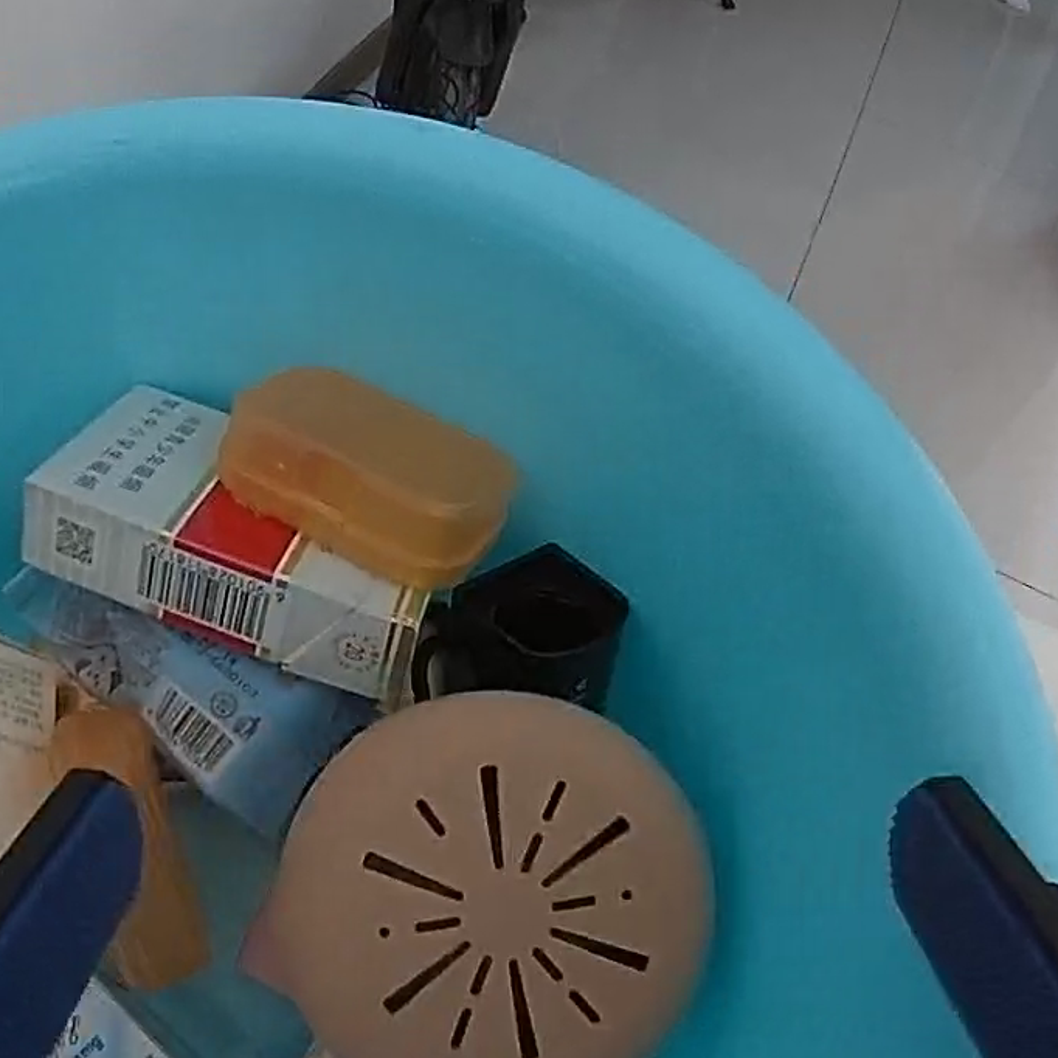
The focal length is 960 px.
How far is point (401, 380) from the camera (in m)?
0.205
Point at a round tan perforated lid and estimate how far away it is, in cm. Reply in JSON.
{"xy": [500, 902], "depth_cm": 15.9}
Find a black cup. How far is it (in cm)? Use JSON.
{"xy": [539, 630], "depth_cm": 19.9}
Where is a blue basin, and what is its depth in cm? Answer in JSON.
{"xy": [826, 436], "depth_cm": 15.0}
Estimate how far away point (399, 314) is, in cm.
19.6
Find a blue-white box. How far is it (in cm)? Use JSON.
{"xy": [190, 545], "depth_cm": 17.9}
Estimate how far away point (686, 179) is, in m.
1.389
